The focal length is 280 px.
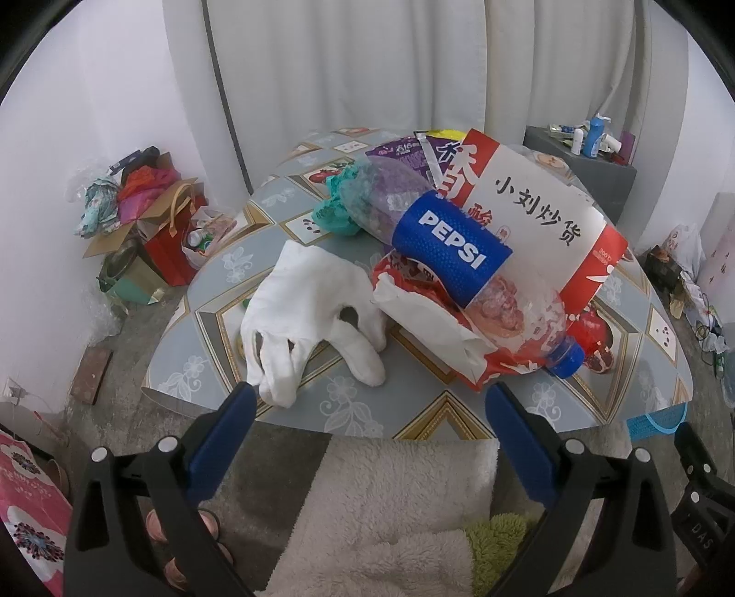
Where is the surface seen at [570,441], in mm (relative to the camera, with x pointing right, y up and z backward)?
(61, -40, -61)

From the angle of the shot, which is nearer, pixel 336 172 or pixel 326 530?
pixel 326 530

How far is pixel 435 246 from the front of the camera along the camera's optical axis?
19.1 cm

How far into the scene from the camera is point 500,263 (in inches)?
6.83

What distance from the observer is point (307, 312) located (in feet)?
0.753

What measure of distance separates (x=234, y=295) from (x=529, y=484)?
0.287m

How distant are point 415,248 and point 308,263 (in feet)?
0.360

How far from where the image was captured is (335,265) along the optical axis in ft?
0.852

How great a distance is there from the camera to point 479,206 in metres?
0.215

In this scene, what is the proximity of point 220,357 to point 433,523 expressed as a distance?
224 mm

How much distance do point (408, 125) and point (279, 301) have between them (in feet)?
3.780

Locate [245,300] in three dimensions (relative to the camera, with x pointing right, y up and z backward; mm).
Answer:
(-123, 8, -266)

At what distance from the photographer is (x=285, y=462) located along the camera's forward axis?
2.027ft

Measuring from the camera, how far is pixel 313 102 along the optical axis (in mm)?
969

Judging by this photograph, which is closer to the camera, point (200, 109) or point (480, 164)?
point (480, 164)

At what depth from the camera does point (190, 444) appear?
0.063 metres

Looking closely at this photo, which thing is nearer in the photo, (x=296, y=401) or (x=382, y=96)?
(x=296, y=401)

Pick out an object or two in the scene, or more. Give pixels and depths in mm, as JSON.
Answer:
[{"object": "Pepsi bottle", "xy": [454, 250], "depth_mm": 185}, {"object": "red snack bag", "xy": [541, 216], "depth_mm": 186}, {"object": "white glove", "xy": [312, 312], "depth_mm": 230}]
